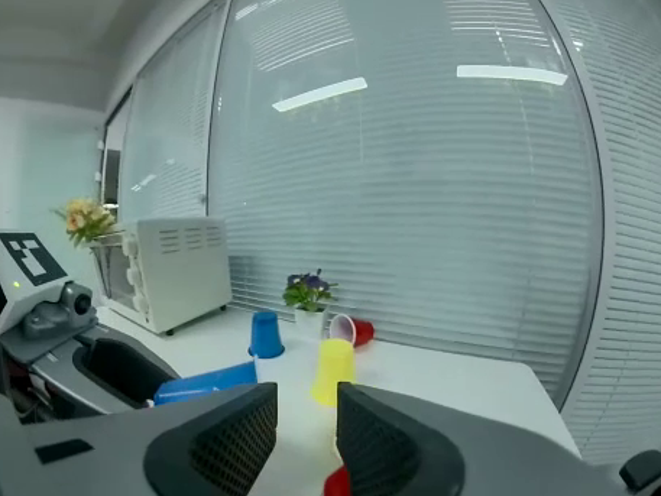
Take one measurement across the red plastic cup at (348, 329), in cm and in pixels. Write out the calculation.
Real size ≈ 9.5 cm
Endpoints: (330, 324), (373, 337)
Size in pixels = sqrt((373 - 330)^2 + (337 - 324)^2) = 45 px
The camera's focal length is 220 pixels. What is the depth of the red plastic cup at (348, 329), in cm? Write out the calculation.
Distance from the camera = focal length * real size / size in pixels = 220 * 9.5 / 45 = 46.4 cm
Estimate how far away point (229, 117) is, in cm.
64.2
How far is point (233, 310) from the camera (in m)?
0.644
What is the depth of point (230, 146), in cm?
65.2
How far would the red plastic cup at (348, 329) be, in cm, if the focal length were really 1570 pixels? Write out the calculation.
Distance from the camera = focal length * real size / size in pixels = 1570 * 9.5 / 45 = 331.4 cm
